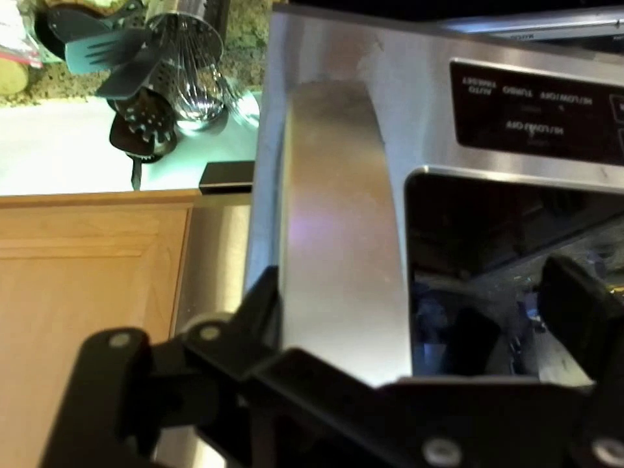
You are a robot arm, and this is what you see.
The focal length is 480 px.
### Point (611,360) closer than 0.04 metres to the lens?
No.

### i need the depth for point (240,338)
0.109 metres.

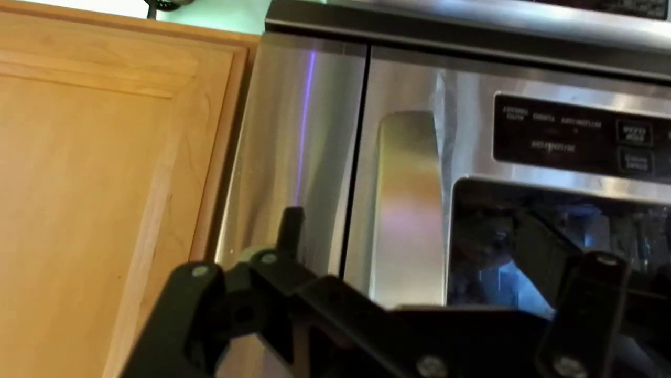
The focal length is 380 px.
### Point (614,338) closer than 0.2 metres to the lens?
Yes.

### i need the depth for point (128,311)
0.312 metres.

